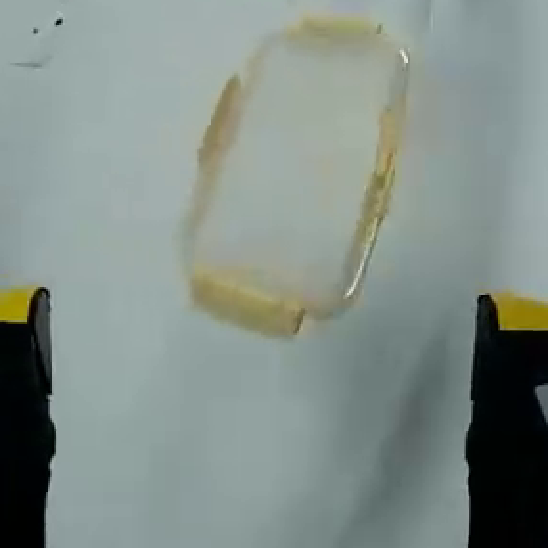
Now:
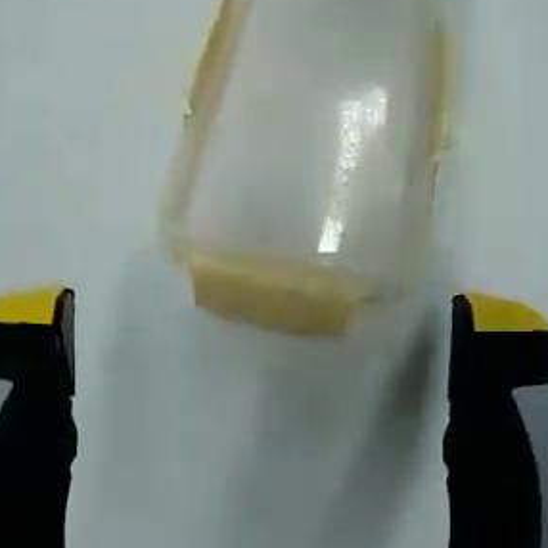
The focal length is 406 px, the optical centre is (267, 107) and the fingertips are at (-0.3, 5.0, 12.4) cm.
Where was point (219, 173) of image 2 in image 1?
[221, 216]
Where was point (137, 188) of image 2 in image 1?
[161, 225]
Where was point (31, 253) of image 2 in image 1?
[79, 274]
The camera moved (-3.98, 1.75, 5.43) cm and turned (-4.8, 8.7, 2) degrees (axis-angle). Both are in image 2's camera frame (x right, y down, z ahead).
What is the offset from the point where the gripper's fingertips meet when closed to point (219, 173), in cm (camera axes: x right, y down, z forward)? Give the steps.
Match in image 1: (221, 216)
Lens distortion: small
Corrected for the turn = (221, 216) rotated by (4.8, -8.7, -2) degrees = (162, 185)
Parallax in x = 162 − 219 = -57 px
Pixels from centre = 162 − 267 = -105 px
Depth = (focal length × move right − pixels from centre × move ahead) / parallax = (406 × (-3.98) − (-105) × 5.43) / (-57) = (-1615.88 − (-570.15)) / (-57) = -1045.73 / (-57) = 18.3 cm
Right of the camera = (x − centre x) × depth / focal length = (219 − 267) × 18.3 / 406 = -2.2 cm
Down from the camera = (y − centre y) × depth / focal length = (173 − 107) × 18.3 / 406 = 3.0 cm
Offset = (right, down, depth) − fingertips = (-2.2, 3.0, 18.3) − (-0.3, 5.0, 12.4) = (-1.9, -2.0, 5.9) cm
Between the fingers? no
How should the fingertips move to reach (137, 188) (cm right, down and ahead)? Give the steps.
Match in image 1: (161, 225)
Lens distortion: small
Corrected for the turn = (161, 225) rotated by (4.8, -8.7, -2) degrees = (99, 199)
Parallax in x = 99 − 137 = -38 px
Pixels from centre = 99 − 267 = -168 px
Depth = (focal length × move right − pixels from centre × move ahead) / parallax = (406 × (-3.98) − (-168) × 5.43) / (-38) = (-1615.88 − (-912.24)) / (-38) = -703.64 / (-38) = 18.5 cm
Right of the camera ≈ -6.3 cm
Down from the camera ≈ 3.9 cm
Offset = (right, down, depth) − fingertips = (-6.3, 3.9, 18.5) − (-0.3, 5.0, 12.4) = (-6.0, -1.1, 6.1) cm
Between the fingers? no
